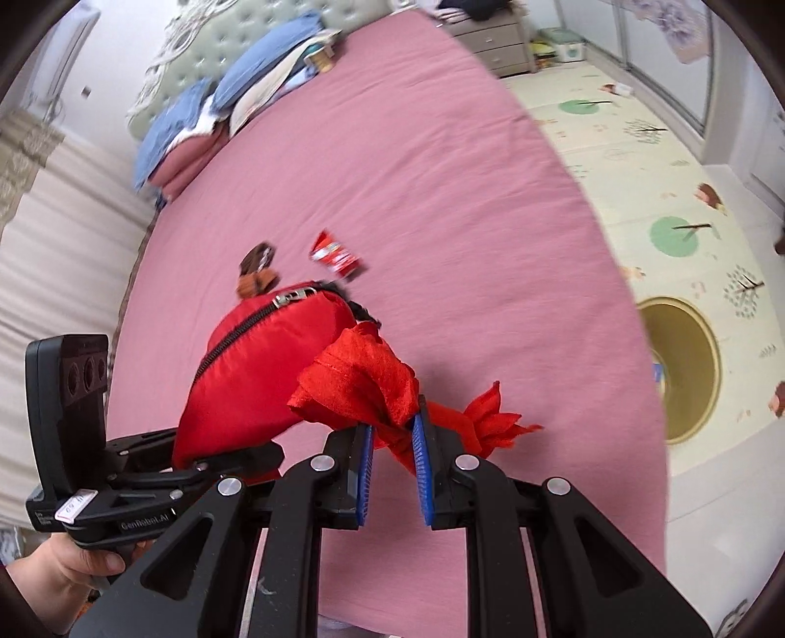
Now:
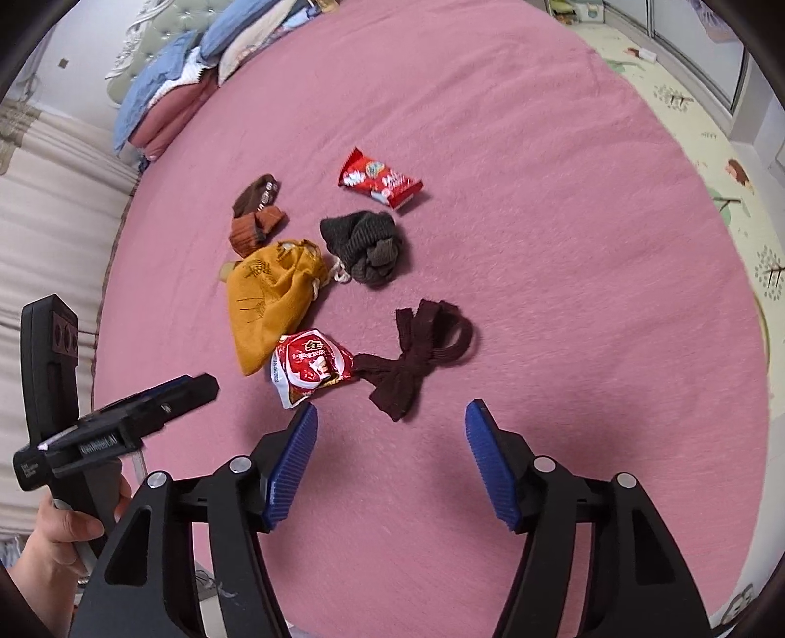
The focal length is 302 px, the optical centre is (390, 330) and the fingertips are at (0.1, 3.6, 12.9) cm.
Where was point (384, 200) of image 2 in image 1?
[337, 272]
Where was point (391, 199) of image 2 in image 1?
[341, 271]
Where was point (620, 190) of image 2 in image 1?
[503, 251]
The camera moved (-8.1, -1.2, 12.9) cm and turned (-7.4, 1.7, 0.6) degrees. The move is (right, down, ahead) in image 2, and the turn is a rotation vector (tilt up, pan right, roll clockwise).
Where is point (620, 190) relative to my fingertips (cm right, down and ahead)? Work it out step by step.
Match in image 1: (503, 251)
Lens distortion: too large to triangulate
Estimated depth ≈ 18.4 cm
Right of the camera ≈ 20.1 cm
Down from the camera ≈ -12.2 cm
Offset = (right, down, depth) − fingertips = (20.1, -12.2, 18.4) − (0.1, 3.6, 12.9) = (20.0, -15.8, 5.5) cm
Between the fingers? no
